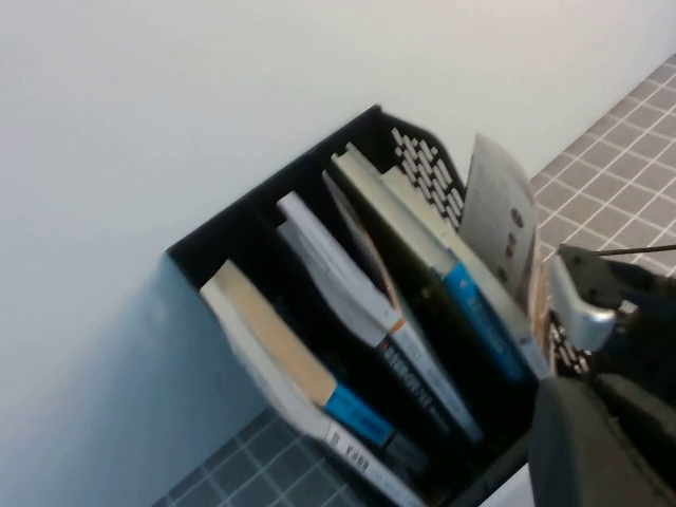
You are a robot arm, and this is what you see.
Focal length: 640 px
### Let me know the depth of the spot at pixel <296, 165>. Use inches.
It's about 24.4 inches away.

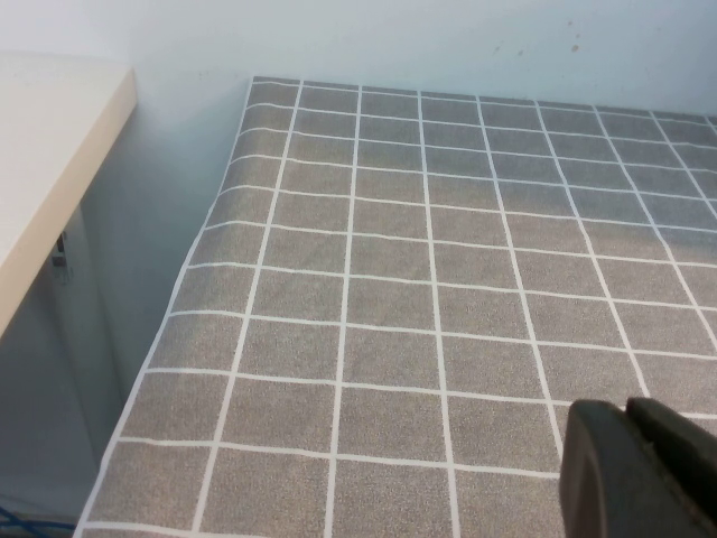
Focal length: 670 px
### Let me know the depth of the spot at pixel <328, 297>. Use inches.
It's about 15.2 inches away.

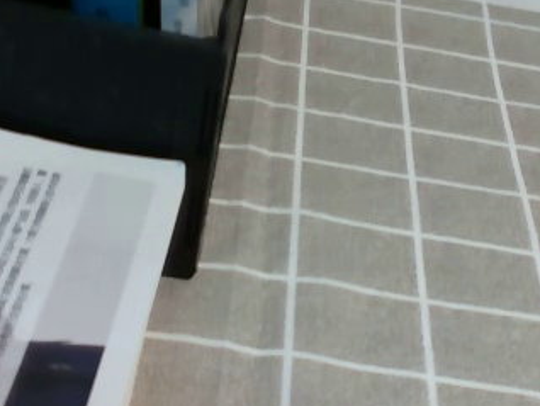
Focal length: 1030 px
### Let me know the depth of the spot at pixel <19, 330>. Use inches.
It's about 10.5 inches away.

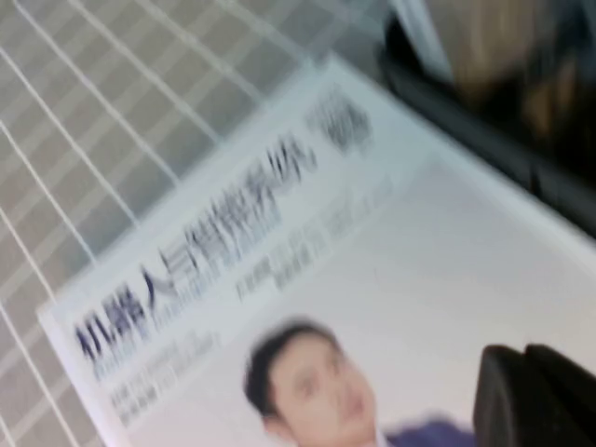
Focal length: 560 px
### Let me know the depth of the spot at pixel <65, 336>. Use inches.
It's about 12.3 inches away.

